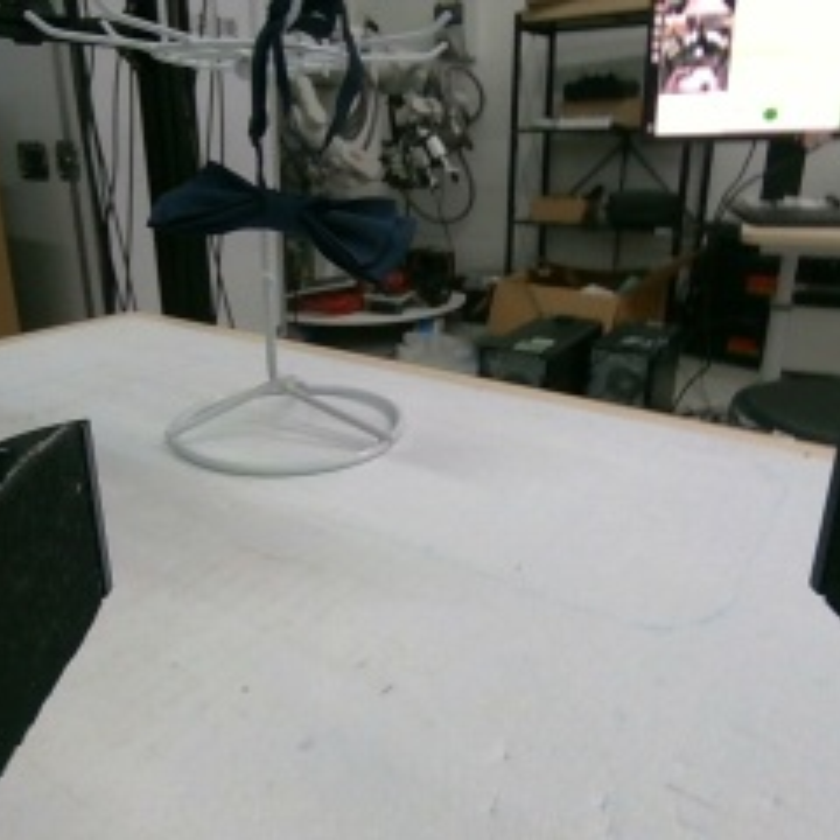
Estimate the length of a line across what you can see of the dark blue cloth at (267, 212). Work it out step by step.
True size ≈ 11.4 cm
Edges: (170, 189), (409, 247)
Size in the image = sqrt((409 - 170)^2 + (247 - 189)^2) = 246 px
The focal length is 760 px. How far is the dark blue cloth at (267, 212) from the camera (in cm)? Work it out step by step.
Depth = focal length * true size / size in the image = 760 * 11.4 / 246 = 35.2 cm
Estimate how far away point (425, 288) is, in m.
3.29
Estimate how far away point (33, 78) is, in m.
2.06
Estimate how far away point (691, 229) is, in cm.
291.7
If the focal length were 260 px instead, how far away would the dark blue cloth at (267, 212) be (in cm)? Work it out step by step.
Depth = focal length * true size / size in the image = 260 * 11.4 / 246 = 12.0 cm
